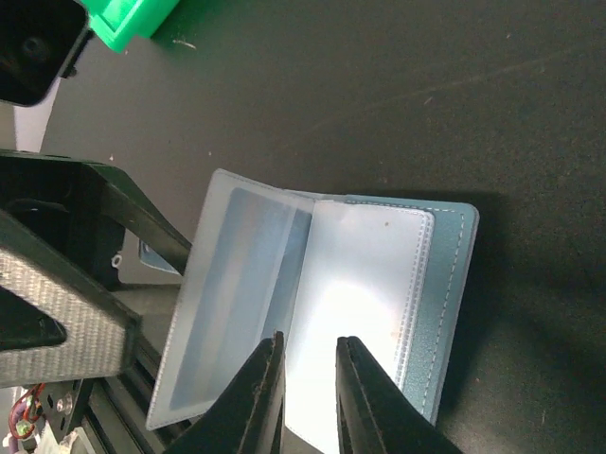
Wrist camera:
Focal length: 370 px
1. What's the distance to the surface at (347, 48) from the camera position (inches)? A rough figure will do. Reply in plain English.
The surface at (347, 48) sits 7 in from the camera.
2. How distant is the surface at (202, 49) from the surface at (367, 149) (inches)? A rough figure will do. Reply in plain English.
The distance of the surface at (367, 149) from the surface at (202, 49) is about 7 in.
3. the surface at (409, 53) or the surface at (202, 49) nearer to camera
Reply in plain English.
Of the surface at (409, 53) and the surface at (202, 49), the camera is closer to the surface at (409, 53).
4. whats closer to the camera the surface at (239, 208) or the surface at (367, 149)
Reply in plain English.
Of the surface at (239, 208) and the surface at (367, 149), the lower depth value goes to the surface at (239, 208).
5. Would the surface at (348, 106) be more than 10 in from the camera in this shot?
nope
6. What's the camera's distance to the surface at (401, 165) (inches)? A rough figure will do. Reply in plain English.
The estimated depth of the surface at (401, 165) from the camera is 6 in.
